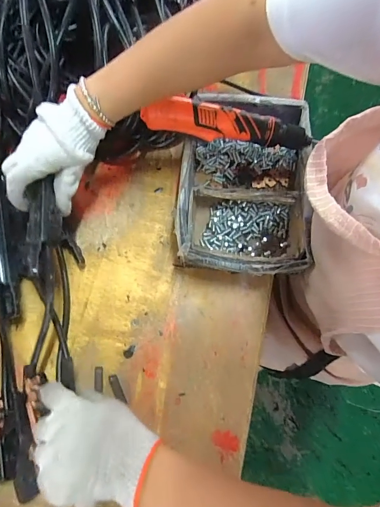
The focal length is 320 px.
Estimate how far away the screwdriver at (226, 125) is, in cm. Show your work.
Edges: (140, 113), (305, 129)
Actual size across the line of sight ≈ 22.3 cm
Apparent size = √((305 − 140)² + (129 − 113)²) = 166 px
Depth = focal length × actual size / apparent size = 320 × 22.3 / 166 = 43.0 cm
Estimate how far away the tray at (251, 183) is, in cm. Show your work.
Edges: (243, 94), (243, 273)
Actual size across the line of sight ≈ 25.5 cm
Apparent size = 273 − 94 = 179 px
Depth = focal length × actual size / apparent size = 320 × 25.5 / 179 = 45.6 cm
